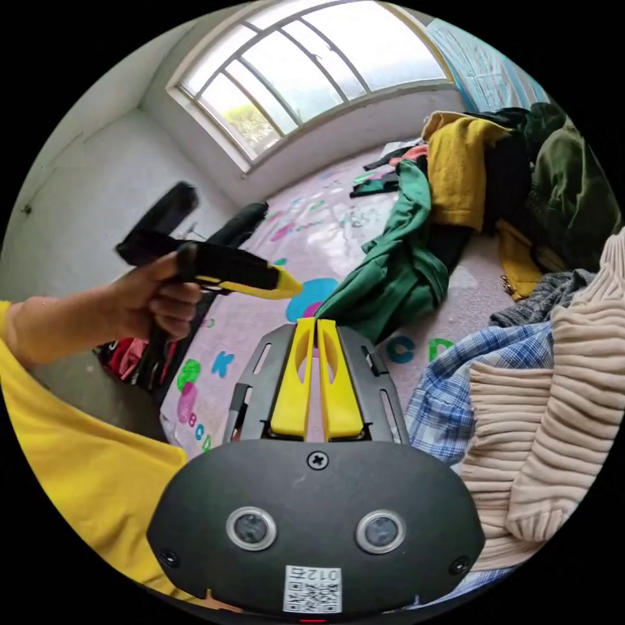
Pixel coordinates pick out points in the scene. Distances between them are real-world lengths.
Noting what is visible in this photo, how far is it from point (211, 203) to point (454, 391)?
3.68 metres

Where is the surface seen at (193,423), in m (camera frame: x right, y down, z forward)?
(-0.394, 0.352, 0.476)

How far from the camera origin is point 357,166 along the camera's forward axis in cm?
111.2

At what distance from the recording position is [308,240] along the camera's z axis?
738 mm

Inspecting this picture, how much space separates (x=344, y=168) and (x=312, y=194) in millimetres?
478

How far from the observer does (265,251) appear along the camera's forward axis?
3.105ft

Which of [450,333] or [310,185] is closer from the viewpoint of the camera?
[450,333]

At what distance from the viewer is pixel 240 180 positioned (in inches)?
87.84

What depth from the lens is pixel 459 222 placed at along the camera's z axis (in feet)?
1.00

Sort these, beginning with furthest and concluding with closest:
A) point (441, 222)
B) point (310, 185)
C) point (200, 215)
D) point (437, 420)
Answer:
point (200, 215)
point (310, 185)
point (441, 222)
point (437, 420)

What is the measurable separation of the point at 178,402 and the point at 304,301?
673mm

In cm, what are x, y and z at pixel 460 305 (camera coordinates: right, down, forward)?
(28.3, -2.4, 27.7)

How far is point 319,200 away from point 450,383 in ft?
3.75

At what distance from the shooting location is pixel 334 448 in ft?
0.15

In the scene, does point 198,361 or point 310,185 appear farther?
point 310,185

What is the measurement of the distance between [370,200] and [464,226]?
46.7 cm

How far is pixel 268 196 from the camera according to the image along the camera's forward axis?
2335 mm

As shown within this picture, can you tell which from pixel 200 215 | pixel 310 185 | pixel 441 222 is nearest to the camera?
pixel 441 222

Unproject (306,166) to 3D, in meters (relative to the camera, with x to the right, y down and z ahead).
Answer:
(-0.043, -1.787, 1.723)

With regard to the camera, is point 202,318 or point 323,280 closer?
point 323,280

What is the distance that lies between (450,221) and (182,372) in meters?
1.10

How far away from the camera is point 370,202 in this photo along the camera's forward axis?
2.137ft

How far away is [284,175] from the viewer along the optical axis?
1938mm
